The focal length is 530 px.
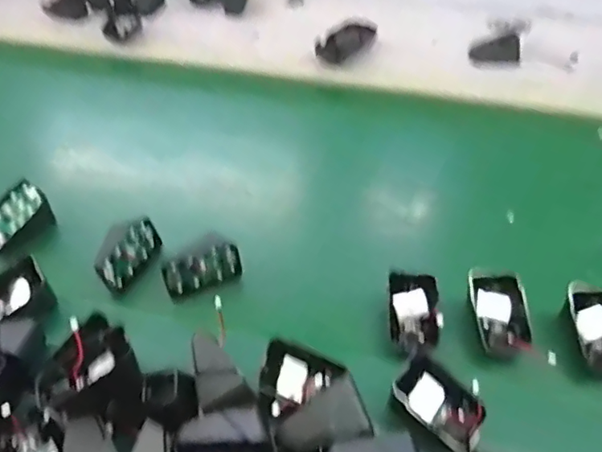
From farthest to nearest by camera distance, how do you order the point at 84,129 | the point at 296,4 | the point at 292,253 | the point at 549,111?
the point at 84,129 > the point at 296,4 > the point at 549,111 > the point at 292,253

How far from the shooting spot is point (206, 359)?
15.78 inches

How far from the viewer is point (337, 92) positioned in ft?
2.42

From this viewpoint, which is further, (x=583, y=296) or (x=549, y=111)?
(x=549, y=111)

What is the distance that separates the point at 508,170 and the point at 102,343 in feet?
1.83

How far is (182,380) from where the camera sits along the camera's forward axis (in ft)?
1.29

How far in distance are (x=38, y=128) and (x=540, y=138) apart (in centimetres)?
94.5

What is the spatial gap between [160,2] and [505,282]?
0.68 meters

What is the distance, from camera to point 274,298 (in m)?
0.51

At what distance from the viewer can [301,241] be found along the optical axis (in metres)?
0.56

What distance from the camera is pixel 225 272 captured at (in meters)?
0.49

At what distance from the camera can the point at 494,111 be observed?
0.71 metres

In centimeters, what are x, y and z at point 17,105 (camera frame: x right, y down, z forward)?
(-55.2, -23.4, 103.7)

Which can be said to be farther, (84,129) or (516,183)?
(84,129)

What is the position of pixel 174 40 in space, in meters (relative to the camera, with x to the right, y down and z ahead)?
(-0.185, -0.272, 0.782)

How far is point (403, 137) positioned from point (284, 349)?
0.43 metres

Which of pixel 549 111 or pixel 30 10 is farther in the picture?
pixel 30 10

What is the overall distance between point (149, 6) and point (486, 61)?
0.51m

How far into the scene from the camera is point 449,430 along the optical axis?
1.278 feet

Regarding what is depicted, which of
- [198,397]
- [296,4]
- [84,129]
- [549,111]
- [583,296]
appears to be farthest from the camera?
[84,129]

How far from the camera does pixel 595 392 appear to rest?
1.451 feet

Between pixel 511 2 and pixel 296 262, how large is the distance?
2.591 ft

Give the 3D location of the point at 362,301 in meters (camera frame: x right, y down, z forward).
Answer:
(0.060, 0.074, 0.524)
